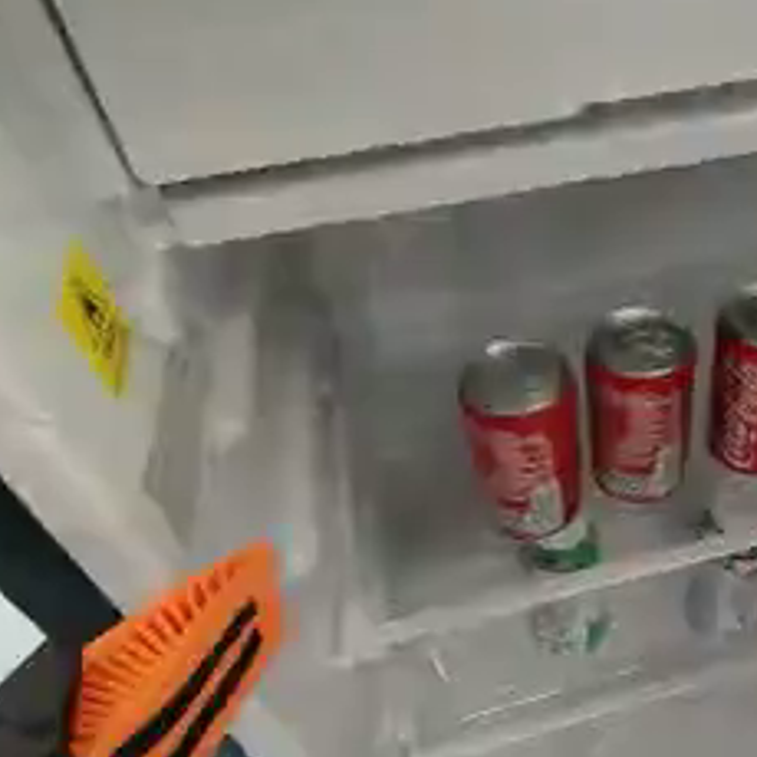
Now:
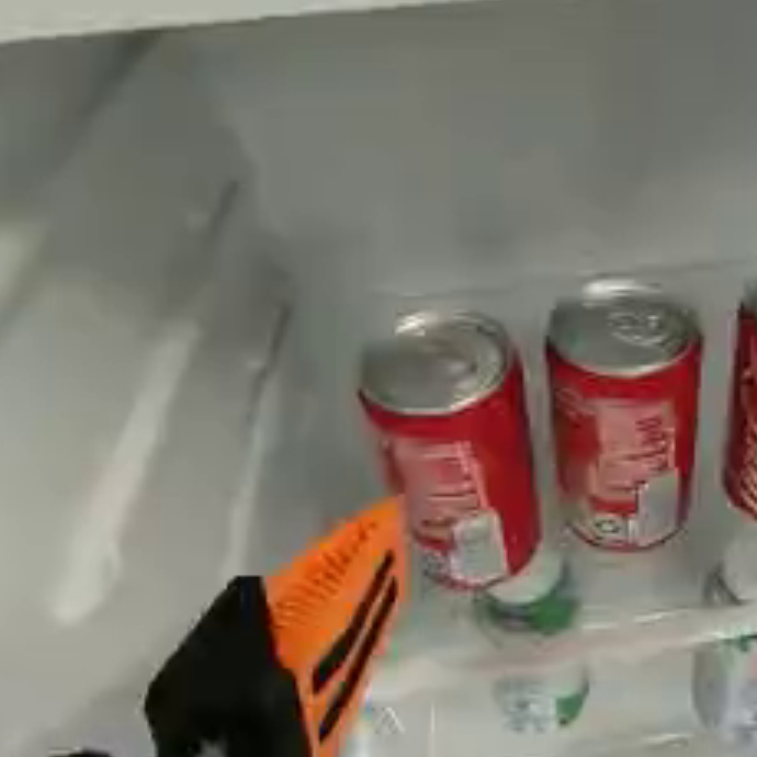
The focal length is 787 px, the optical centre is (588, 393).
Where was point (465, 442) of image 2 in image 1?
[540, 433]
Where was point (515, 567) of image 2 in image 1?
[567, 520]
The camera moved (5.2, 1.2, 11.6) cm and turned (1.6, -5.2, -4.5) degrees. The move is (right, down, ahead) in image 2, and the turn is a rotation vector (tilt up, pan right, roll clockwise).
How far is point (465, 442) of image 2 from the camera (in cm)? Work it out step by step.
Same point in image 1: (540, 433)
Lens distortion: small
With the camera's turn undone = (540, 433) rotated by (-1.6, 5.2, 4.5) degrees = (608, 454)
Parallax in x = 608 - 465 = 143 px
Pixels from centre = 608 - 588 = 20 px
Depth = (focal length × move right - pixels from centre × move ahead) / parallax = (787 × 5.2 - 20 × 11.6) / 143 = (4092.4 - 232) / 143 = 3860.4 / 143 = 27.0 cm
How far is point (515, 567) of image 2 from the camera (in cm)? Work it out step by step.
Same point in image 1: (567, 520)
Lens distortion: small
With the camera's turn undone = (567, 520) rotated by (-1.6, 5.2, 4.5) degrees = (628, 544)
Parallax in x = 628 - 515 = 113 px
Pixels from centre = 628 - 588 = 40 px
Depth = (focal length × move right - pixels from centre × move ahead) / parallax = (787 × 5.2 - 40 × 11.6) / 113 = (4092.4 - 464) / 113 = 3628.4 / 113 = 32.1 cm
